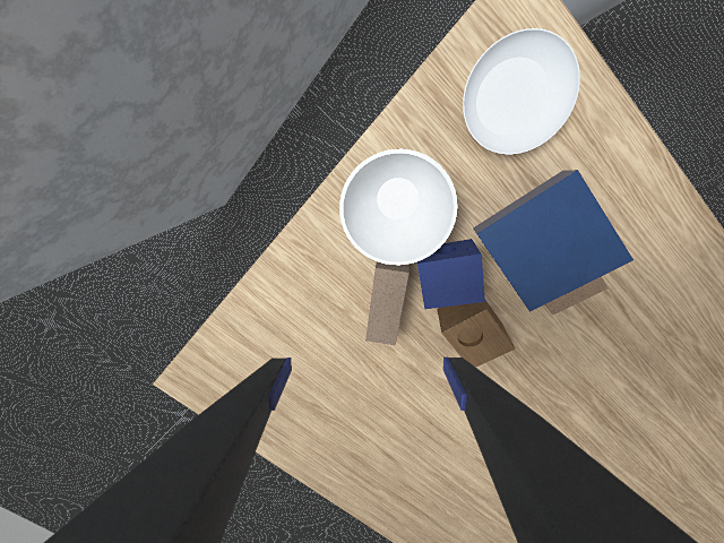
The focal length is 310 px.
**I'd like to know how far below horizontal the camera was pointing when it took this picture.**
64 deg.

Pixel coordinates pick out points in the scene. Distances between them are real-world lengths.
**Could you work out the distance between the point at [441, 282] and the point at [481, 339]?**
10.6 cm.

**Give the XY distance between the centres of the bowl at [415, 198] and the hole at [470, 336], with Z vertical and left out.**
20.6 cm.

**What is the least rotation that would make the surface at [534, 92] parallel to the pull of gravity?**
90 deg.

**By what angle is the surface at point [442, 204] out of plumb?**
25 deg.

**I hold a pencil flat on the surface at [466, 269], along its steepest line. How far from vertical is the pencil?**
90 deg.

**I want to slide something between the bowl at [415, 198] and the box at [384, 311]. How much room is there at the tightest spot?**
1.5 cm.

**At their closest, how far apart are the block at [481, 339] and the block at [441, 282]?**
0.8 cm.

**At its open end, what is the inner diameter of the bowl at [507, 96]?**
11.5 cm.

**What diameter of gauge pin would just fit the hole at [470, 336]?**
3.5 cm.

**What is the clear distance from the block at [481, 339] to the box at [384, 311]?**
5.9 cm.

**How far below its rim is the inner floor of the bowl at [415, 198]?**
6.8 cm.

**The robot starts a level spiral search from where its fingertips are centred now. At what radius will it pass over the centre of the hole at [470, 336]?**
19.2 cm.

